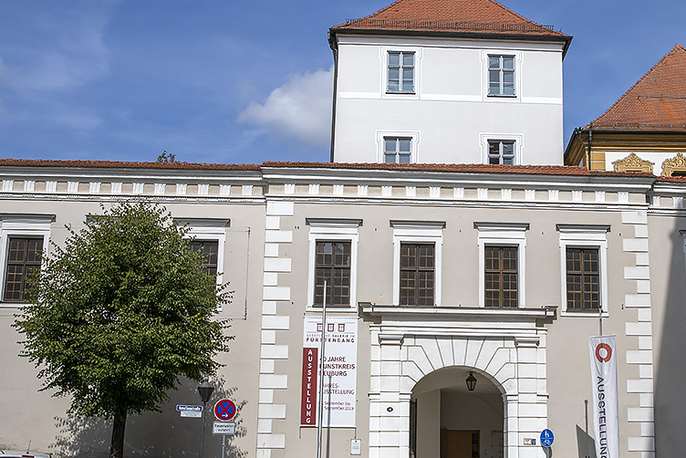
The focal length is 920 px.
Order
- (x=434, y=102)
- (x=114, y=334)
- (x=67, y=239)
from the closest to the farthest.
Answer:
(x=114, y=334), (x=67, y=239), (x=434, y=102)

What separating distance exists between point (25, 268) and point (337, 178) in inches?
366

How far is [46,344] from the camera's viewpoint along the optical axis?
2359cm

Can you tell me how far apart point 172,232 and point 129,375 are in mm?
4042

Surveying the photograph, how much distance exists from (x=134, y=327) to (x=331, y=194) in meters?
7.07

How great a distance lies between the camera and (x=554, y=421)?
25.4 m

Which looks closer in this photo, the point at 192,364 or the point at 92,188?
the point at 192,364

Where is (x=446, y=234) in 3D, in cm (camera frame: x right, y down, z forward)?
(304, 14, 2676)

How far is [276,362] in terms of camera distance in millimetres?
26175

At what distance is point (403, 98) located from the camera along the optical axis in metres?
33.2

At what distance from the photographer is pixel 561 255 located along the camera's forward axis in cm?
2646

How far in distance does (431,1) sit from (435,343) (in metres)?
15.7

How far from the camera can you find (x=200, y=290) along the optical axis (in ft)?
79.8

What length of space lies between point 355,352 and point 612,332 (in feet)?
24.4

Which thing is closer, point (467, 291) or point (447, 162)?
point (467, 291)

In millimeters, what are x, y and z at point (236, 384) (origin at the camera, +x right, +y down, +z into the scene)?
(-2947, 4375, 26320)

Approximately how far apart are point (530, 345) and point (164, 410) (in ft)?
34.2

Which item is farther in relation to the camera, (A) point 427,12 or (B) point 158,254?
(A) point 427,12

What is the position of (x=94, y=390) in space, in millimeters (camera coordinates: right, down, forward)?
(-6250, 4089, 24176)

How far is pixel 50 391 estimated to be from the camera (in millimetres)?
26783

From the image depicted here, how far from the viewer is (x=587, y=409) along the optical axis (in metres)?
25.4

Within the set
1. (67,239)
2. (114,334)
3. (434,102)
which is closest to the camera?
(114,334)

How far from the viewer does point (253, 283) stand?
88.6 feet
